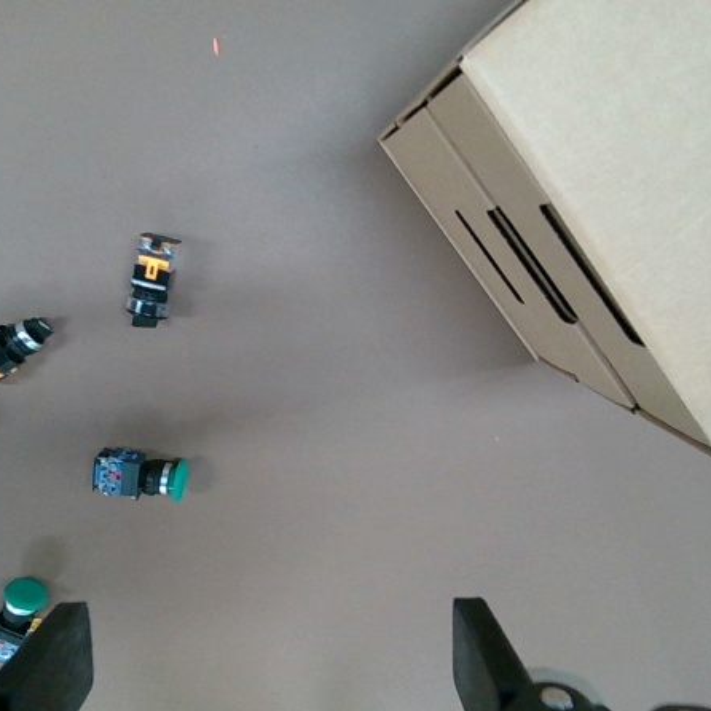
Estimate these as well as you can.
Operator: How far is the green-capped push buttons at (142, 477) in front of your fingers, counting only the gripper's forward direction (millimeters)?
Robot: around 378mm
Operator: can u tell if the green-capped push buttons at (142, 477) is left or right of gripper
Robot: left
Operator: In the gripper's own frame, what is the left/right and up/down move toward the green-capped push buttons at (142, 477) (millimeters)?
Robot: left 136mm and down 66mm
